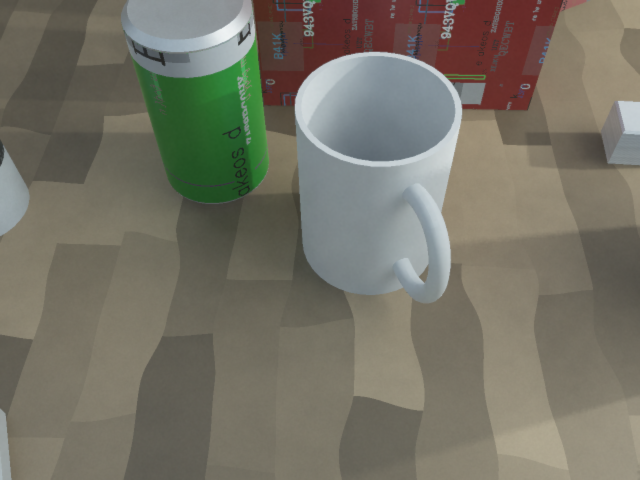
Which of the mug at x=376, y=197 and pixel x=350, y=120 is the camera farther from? pixel x=350, y=120
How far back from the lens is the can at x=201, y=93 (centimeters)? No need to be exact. 33
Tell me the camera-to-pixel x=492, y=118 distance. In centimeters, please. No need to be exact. 45
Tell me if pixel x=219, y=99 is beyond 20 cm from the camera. yes
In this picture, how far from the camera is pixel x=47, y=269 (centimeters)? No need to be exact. 38
